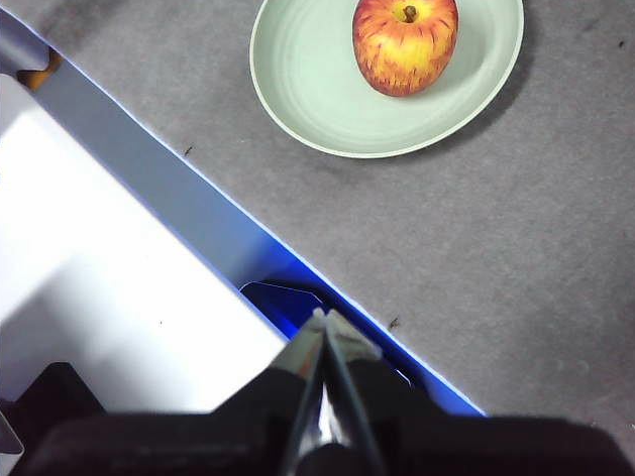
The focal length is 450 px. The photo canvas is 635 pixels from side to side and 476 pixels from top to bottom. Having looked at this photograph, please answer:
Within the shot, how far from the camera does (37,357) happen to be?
0.374 m

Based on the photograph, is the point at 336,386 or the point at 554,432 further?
the point at 336,386

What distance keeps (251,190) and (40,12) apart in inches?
12.91

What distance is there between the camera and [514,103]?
0.323 meters

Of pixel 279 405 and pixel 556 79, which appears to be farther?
pixel 556 79

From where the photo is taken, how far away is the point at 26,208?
413 millimetres

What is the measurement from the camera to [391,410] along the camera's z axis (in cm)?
8.0

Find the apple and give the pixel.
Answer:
(406,42)

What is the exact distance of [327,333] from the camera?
11.6cm

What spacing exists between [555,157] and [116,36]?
0.401m

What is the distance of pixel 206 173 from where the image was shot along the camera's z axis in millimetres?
375

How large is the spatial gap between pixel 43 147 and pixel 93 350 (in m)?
0.199

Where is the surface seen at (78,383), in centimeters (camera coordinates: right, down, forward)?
(-18.5, 11.3, 35.8)

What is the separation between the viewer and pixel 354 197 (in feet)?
1.109

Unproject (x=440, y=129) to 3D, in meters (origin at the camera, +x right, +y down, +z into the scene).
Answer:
(0.086, -0.076, 0.317)

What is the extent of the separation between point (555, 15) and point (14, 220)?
476mm

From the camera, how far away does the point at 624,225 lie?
0.284 meters

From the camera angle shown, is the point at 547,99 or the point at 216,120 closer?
the point at 547,99

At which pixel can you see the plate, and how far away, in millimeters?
[309,88], 369 millimeters
